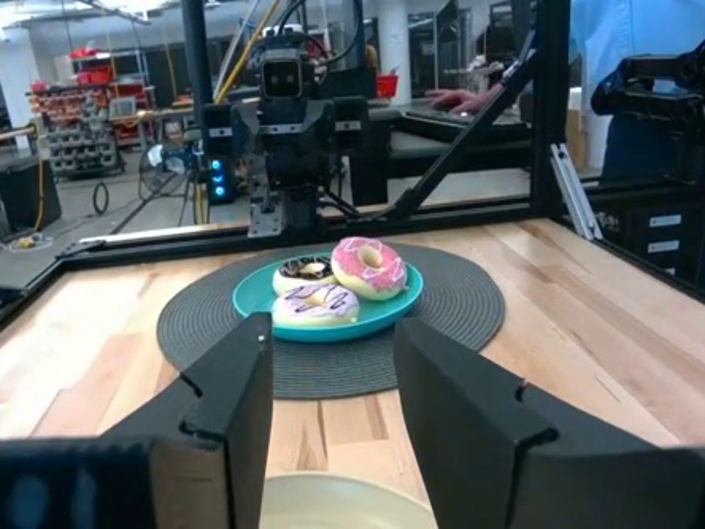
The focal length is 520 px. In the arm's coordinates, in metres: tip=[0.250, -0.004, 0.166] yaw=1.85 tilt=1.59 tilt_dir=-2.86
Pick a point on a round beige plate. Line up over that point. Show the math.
Round beige plate: at (312, 499)
Spot straight below the gripper: below the picture
Offset right in the picture ~ -0.019 m
Offset up in the picture ~ 0.111 m
Picture right, in the arm's axes = (cos(yaw), sin(yaw)) = (cos(1.85), sin(1.85)) = (-0.276, 0.961)
Picture up, in the arm's axes = (-sin(yaw), cos(yaw)) = (-0.961, -0.276)
Move = offset right * picture right + offset up * picture up = -0.019 * (-0.276, 0.961) + 0.111 * (-0.961, -0.276) = (-0.101, -0.049) m
Target = tip + move = (0.250, -0.004) + (-0.101, -0.049) = (0.149, -0.053) m
Length of the move = sqrt((-0.101)**2 + (-0.049)**2) = 0.112 m
Lined up already (within 0.02 m)? 0.112 >= 0.02, so no
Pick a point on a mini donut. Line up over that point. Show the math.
Mini donut: at (369, 266)
Spot straight below the gripper: below the picture
Offset right in the picture ~ 0.041 m
Offset up in the picture ~ 0.337 m
Picture right, in the arm's axes = (cos(yaw), sin(yaw)) = (cos(1.85), sin(1.85)) = (-0.276, 0.961)
Picture up, in the arm's axes = (-sin(yaw), cos(yaw)) = (-0.961, -0.276)
Move = offset right * picture right + offset up * picture up = 0.041 * (-0.276, 0.961) + 0.337 * (-0.961, -0.276) = (-0.335, -0.054) m
Target = tip + move = (0.250, -0.004) + (-0.335, -0.054) = (-0.085, -0.058) m
Length of the move = sqrt((-0.335)**2 + (-0.054)**2) = 0.339 m
Lined up already (within 0.02 m)? 0.339 >= 0.02, so no
